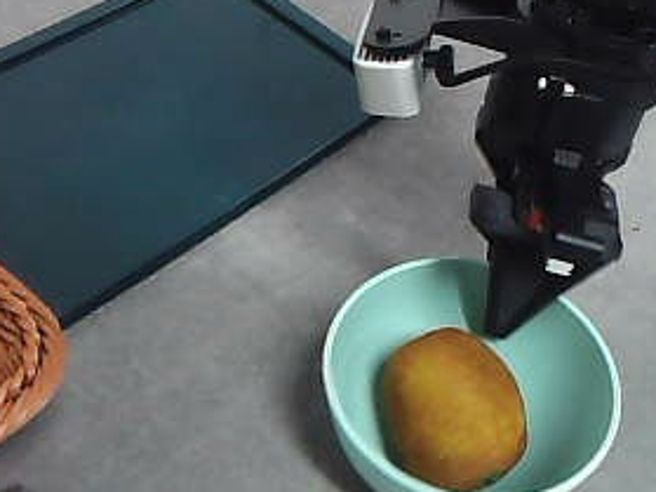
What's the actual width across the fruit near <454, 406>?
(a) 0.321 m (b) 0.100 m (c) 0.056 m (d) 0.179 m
c
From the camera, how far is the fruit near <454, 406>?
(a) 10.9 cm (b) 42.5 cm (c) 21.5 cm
b
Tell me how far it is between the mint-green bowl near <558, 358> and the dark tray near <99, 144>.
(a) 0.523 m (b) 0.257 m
b
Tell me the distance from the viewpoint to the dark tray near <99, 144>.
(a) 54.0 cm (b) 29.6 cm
a
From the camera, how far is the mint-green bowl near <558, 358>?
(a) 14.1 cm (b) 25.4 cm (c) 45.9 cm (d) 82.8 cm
c
